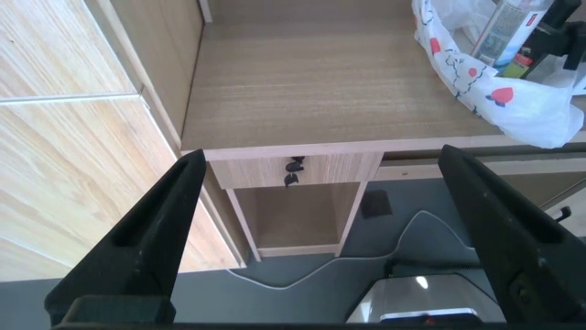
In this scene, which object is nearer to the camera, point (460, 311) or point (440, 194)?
point (460, 311)

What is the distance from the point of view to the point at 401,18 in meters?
0.605

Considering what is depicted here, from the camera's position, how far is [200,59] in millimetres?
532

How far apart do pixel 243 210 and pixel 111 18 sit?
459 millimetres

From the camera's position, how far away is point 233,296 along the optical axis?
0.968 metres

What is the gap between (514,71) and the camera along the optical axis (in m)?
0.464

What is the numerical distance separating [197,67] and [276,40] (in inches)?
6.06

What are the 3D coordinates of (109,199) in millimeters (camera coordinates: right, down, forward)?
(-321, 46, 532)

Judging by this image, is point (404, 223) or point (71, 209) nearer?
point (71, 209)

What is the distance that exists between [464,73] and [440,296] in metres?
0.815

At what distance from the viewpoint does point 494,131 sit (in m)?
0.446

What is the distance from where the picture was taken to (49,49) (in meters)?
0.290

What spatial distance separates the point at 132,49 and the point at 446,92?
45.1 centimetres

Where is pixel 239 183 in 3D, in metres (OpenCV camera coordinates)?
(-0.093, 0.019, 0.532)

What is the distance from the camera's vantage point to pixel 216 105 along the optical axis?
0.473 m

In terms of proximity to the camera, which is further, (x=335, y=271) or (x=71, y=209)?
(x=335, y=271)

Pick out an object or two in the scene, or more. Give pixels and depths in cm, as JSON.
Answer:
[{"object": "key", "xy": [293, 170], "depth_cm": 47.1}, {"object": "bag", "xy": [513, 96], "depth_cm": 36.9}]

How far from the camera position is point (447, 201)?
1131 millimetres
